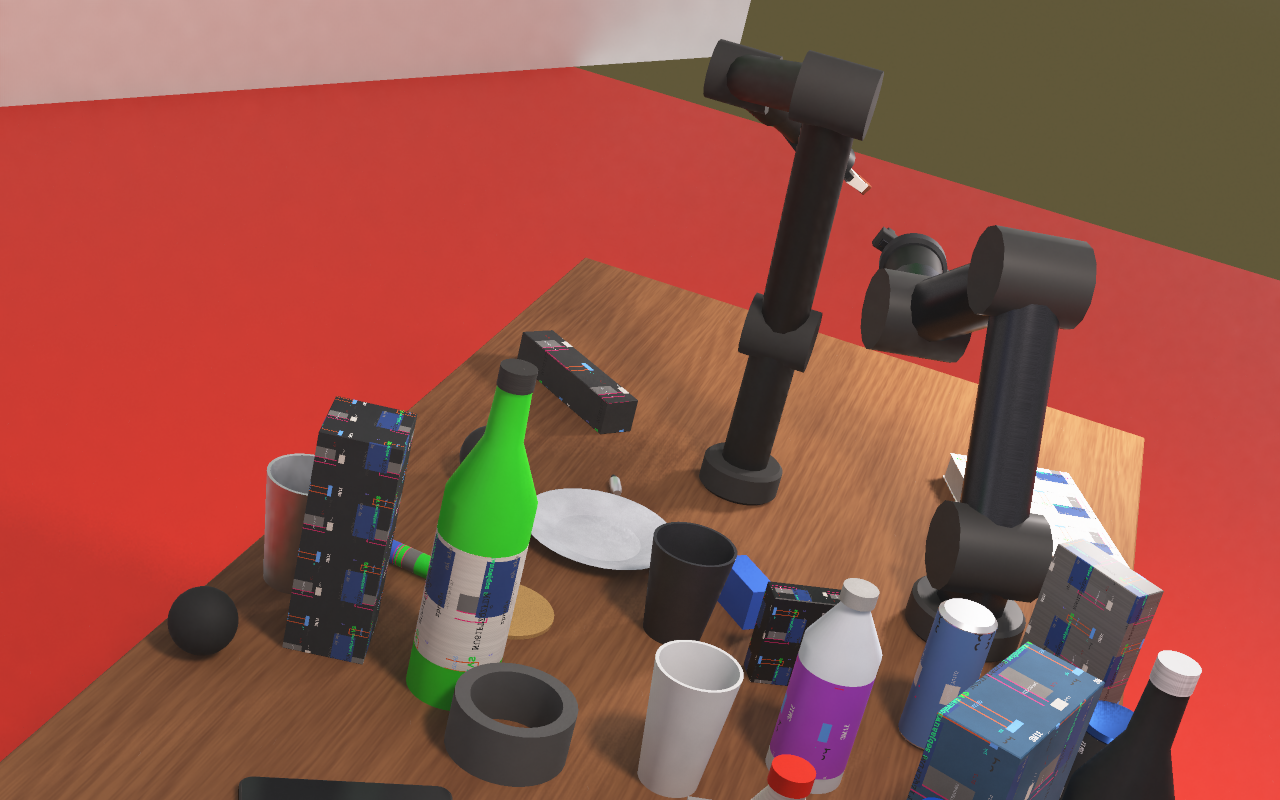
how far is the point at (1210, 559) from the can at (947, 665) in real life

approx. 2.44 metres

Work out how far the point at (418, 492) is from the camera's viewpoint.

approx. 1.80 metres

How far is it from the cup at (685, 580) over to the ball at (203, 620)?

approx. 0.43 metres

